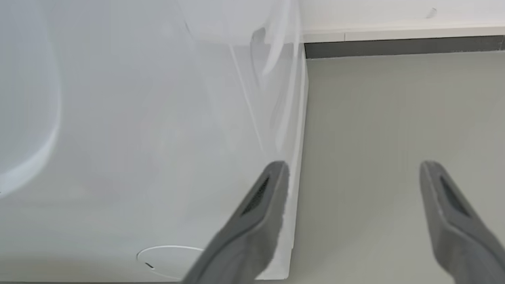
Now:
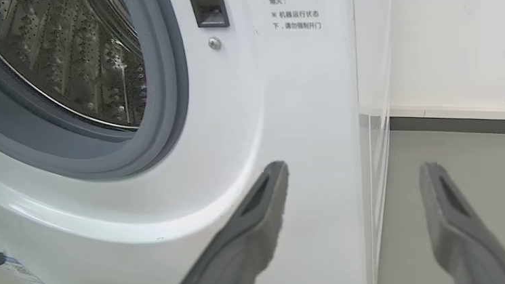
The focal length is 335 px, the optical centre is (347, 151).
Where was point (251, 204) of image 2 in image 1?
on the gripper
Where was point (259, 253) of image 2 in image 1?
on the gripper
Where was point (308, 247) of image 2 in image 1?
[176, 183]
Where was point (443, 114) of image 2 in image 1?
[362, 35]
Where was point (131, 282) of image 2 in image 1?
out of view
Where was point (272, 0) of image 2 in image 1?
out of view
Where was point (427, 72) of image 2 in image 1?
out of view
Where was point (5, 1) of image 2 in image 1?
out of view
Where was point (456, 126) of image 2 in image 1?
[377, 48]
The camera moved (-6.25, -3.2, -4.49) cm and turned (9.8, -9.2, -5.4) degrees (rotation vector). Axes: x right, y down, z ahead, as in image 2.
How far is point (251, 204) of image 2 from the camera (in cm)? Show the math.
In image 1: it moves with the camera, so can't triangulate
Estimated depth ≈ 9.2 cm
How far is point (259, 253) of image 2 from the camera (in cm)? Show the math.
In image 1: it moves with the camera, so can't triangulate
Estimated depth ≈ 8.4 cm
